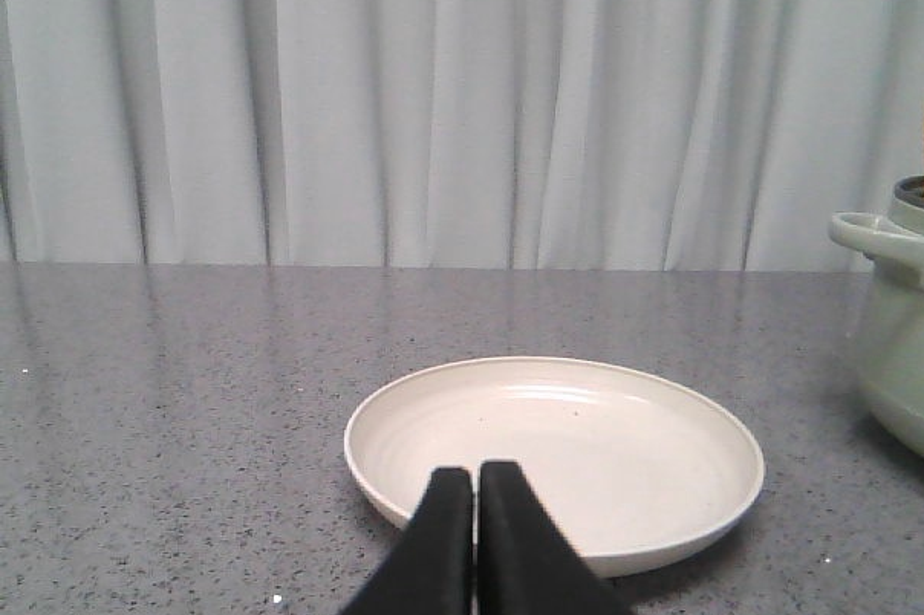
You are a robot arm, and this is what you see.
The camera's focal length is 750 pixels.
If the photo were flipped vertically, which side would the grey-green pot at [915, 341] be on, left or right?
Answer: Right.
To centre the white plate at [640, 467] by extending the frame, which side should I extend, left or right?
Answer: Right.
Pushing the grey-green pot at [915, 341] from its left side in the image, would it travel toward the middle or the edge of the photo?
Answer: The edge.
